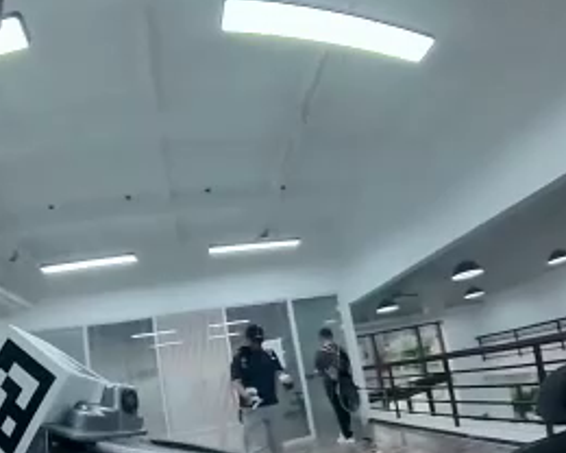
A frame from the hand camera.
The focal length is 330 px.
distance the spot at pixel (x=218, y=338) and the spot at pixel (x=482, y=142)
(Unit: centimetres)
420.9 cm.
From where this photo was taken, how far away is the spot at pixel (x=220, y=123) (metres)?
3.389 m.
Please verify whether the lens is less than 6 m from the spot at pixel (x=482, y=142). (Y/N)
Y.
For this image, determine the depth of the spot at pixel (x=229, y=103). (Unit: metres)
3.173 m.
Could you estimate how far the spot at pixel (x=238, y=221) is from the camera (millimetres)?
5137 mm.
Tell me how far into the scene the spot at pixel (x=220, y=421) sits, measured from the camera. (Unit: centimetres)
414.6 cm.
